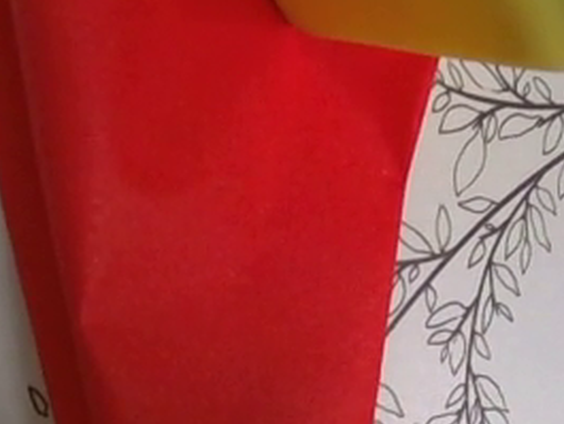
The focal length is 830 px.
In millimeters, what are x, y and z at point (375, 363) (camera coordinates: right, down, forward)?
(12, 19, 100)

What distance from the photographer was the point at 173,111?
89 mm

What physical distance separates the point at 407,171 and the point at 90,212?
1.59 inches

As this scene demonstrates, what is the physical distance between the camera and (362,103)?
101mm

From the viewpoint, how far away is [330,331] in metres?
0.097

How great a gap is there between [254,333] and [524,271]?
0.045 metres

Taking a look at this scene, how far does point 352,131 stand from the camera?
0.099m

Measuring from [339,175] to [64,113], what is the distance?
0.032m

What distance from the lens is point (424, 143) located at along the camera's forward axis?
109mm

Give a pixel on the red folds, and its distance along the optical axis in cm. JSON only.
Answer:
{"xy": [207, 246], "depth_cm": 8.9}

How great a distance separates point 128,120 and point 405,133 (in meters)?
0.035

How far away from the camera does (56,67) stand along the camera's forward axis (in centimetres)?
8.3

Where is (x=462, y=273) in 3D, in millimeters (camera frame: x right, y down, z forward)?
(24, 8, 111)

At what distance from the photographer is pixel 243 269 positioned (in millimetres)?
91

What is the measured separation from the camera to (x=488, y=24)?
71mm
